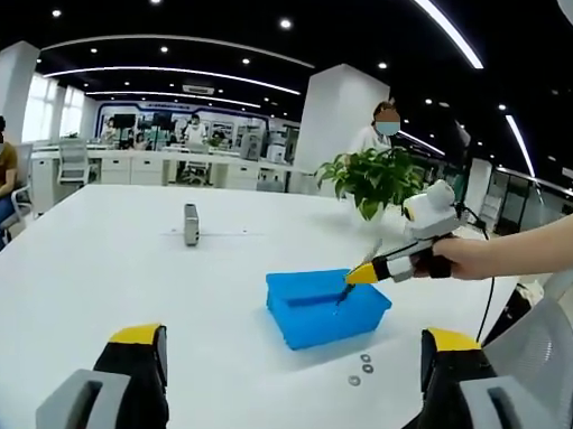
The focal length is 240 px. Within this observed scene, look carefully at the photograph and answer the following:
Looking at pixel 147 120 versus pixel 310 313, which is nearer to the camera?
pixel 310 313

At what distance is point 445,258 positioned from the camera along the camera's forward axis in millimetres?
268

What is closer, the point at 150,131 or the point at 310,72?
the point at 310,72

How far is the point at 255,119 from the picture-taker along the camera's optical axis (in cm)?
528.4

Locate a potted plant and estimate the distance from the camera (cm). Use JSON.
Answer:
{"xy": [379, 177], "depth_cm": 70.5}

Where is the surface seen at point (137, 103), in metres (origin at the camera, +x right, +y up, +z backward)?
(-3.676, 2.693, -4.472)

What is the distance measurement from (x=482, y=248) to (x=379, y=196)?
0.54 metres

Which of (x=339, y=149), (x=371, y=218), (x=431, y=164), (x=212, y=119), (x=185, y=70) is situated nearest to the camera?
(x=371, y=218)

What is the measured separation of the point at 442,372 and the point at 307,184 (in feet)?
10.78

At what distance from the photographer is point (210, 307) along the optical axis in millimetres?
324

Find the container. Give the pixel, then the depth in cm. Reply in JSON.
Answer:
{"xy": [317, 307], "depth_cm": 36.6}

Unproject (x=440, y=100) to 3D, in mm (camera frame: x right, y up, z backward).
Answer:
(2483, 1882, -2931)

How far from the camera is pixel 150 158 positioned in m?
2.21

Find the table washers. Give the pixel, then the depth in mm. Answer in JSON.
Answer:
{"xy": [366, 369], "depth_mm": 244}

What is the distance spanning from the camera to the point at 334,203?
1250 millimetres

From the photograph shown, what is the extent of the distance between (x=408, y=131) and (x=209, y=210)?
5093mm

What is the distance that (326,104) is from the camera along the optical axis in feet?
9.96

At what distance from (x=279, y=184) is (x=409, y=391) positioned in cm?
377.8

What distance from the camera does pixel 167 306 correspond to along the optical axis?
0.30m

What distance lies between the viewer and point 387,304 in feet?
1.03
